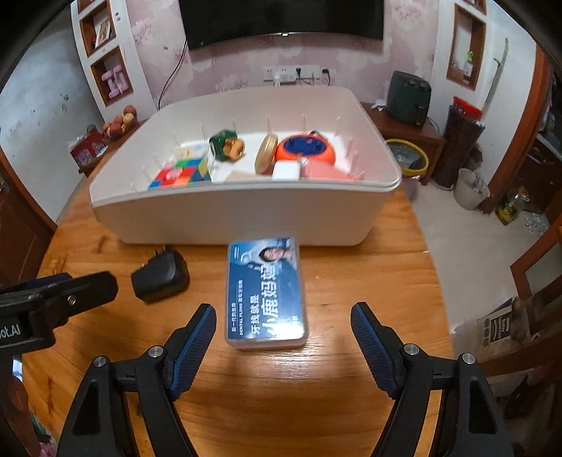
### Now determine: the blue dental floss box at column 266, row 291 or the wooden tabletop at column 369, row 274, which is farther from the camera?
the wooden tabletop

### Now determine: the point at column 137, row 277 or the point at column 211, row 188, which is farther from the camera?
the point at column 137, row 277

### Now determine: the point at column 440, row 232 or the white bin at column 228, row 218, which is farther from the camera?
the point at column 440, row 232

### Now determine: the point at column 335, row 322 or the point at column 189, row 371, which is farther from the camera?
the point at column 335, row 322

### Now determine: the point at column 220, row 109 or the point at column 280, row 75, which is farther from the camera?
the point at column 280, row 75

